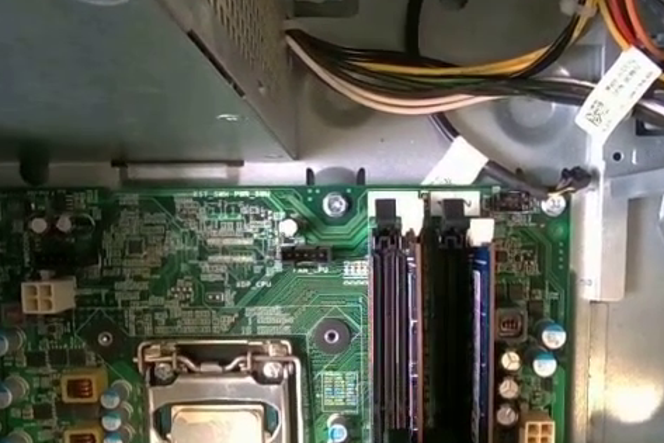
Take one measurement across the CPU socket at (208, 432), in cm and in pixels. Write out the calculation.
Actual size ~ 5.0 cm
Opposite edges: (149, 438), (301, 423)
Apparent size = sqrt((301 - 149)**2 + (438 - 423)**2) = 153 px
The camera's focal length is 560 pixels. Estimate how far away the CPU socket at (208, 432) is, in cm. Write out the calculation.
Depth = focal length * actual size / apparent size = 560 * 5.0 / 153 = 18.3 cm
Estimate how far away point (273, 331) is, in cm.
18.4
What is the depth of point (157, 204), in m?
0.180
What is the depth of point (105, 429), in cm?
18.2
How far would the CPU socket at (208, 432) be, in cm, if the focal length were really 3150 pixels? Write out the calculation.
Depth = focal length * actual size / apparent size = 3150 * 5.0 / 153 = 102.9 cm
